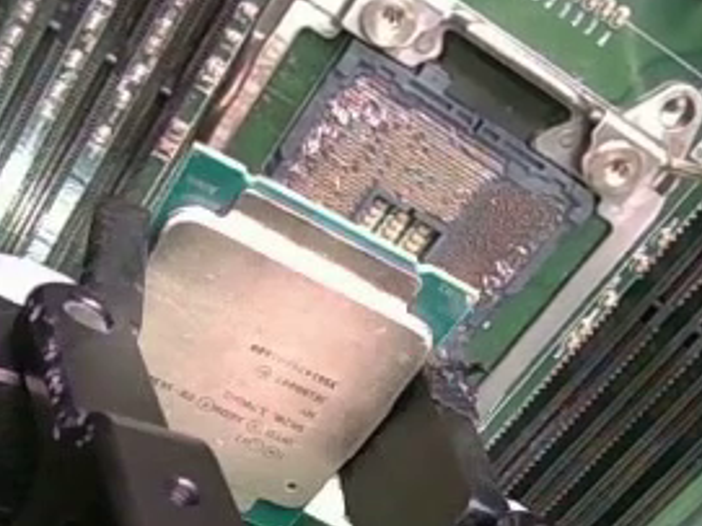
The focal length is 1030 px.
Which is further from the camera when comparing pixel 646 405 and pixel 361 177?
pixel 646 405

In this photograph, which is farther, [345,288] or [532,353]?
[532,353]

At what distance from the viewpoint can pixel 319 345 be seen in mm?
147

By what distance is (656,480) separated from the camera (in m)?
0.214

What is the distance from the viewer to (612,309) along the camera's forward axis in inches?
7.81

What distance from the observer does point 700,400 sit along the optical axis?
20.7cm

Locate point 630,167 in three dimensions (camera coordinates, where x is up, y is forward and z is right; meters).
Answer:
(0.015, 0.181, 0.045)

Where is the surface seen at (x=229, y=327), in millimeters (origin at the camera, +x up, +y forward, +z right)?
(-9, 145, -17)

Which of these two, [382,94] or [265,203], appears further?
[382,94]

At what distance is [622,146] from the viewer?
0.591 feet

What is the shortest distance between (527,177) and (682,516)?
0.278 feet

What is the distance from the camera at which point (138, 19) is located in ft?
0.546

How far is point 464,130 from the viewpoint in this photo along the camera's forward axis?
0.590ft

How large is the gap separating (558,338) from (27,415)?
4.72 inches

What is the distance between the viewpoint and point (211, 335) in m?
0.145

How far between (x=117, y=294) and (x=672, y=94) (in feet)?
0.348

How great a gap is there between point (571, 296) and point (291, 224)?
2.73 inches

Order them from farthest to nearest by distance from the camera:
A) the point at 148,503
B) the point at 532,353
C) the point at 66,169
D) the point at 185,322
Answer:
the point at 532,353 → the point at 66,169 → the point at 185,322 → the point at 148,503

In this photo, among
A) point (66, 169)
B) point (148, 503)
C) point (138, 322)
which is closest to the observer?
point (148, 503)

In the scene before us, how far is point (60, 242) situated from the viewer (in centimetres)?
18.0

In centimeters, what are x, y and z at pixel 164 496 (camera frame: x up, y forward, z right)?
(-1.9, 8.2, -1.5)
